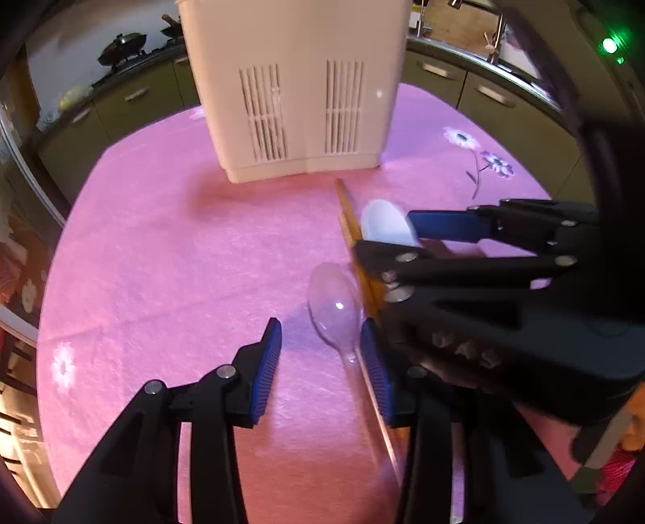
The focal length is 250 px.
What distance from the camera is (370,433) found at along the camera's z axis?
0.10 m

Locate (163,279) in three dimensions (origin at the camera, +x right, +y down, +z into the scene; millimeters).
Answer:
(-106, 10, 144)

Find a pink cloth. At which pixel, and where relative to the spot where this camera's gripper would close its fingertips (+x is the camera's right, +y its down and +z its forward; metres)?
(161, 250), offset (-0.117, -0.045, 0.026)

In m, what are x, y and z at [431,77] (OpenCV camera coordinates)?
(0.345, -0.579, 0.547)

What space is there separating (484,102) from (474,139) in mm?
465

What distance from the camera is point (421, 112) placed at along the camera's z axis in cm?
28.3

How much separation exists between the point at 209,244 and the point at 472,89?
30.88 inches

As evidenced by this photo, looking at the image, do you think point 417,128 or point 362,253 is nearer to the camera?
point 362,253

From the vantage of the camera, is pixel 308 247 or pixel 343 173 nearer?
pixel 308 247

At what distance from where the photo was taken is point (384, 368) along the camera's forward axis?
80 mm

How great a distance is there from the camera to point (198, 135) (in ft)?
0.81

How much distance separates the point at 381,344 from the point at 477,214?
8.8 cm

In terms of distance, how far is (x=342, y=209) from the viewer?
17.4 centimetres

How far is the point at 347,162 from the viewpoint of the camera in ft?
0.63

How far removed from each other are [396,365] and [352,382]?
4.2cm

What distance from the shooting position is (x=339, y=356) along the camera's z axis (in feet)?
0.40

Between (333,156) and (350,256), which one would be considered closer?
(350,256)

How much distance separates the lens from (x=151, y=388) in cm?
6.2

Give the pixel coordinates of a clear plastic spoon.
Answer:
[336, 312]
